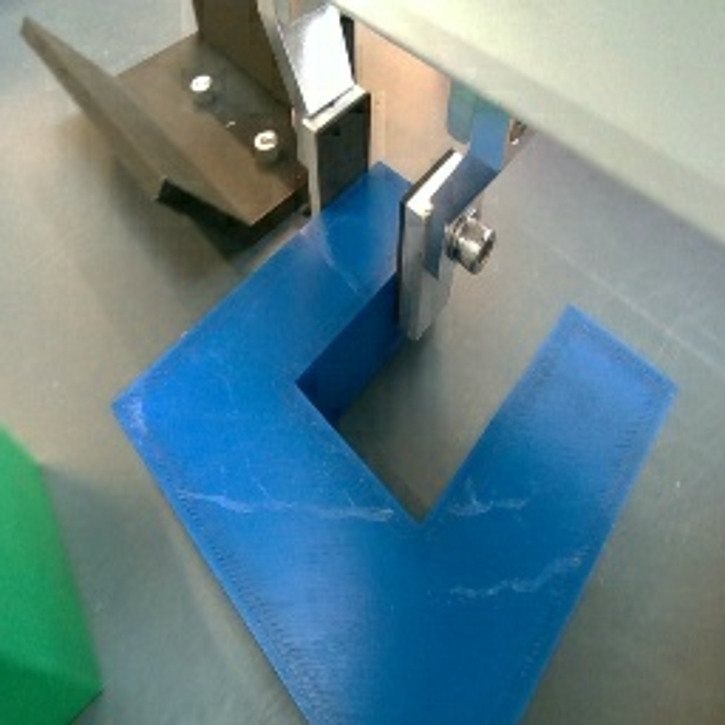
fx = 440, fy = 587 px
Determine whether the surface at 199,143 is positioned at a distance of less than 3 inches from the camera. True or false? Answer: False
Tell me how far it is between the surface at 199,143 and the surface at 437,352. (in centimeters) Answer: About 12.9 centimeters
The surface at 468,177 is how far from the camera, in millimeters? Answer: About 122 millimeters
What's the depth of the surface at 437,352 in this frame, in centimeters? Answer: About 15.1 centimeters
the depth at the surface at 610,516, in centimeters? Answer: About 10.2 centimeters
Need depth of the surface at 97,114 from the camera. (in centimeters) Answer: About 15.6 centimeters
